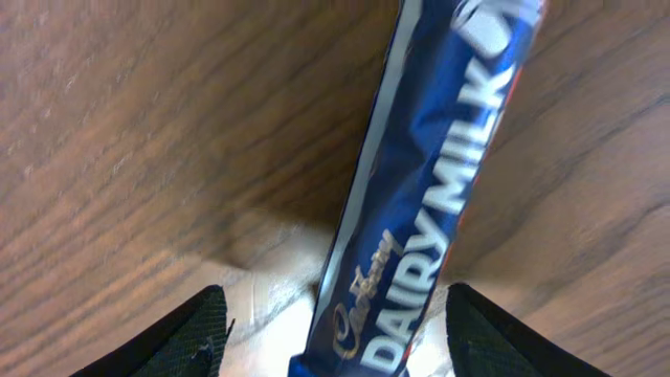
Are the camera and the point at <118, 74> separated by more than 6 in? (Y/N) N
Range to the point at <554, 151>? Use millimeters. ~97 mm
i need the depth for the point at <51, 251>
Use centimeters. ~12 cm
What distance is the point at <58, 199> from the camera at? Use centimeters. ~11 cm
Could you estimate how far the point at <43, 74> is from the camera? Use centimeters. ~10 cm
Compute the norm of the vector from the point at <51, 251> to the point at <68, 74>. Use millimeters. ~60 mm
